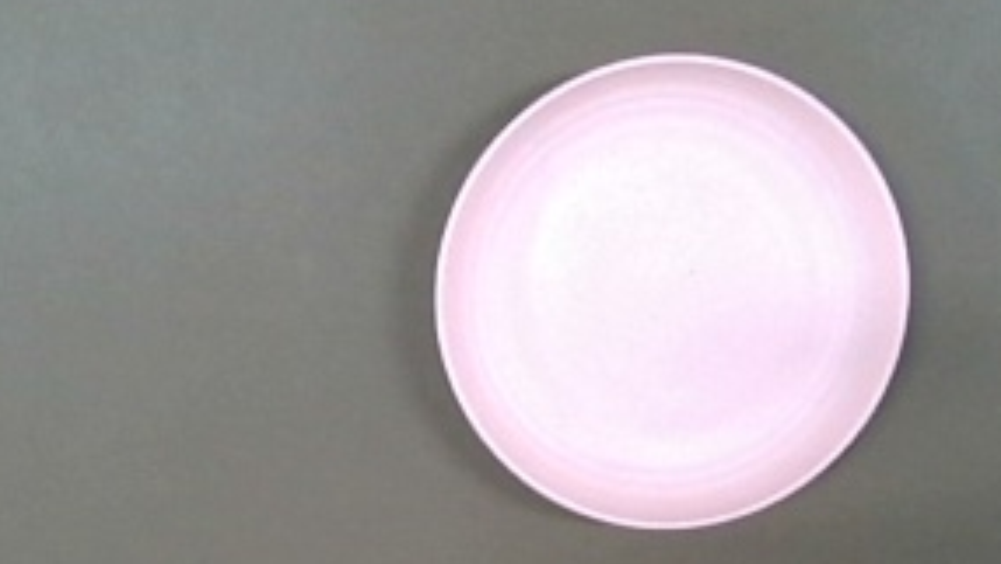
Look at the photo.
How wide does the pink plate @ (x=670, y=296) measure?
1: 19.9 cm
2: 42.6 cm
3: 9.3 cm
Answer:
1
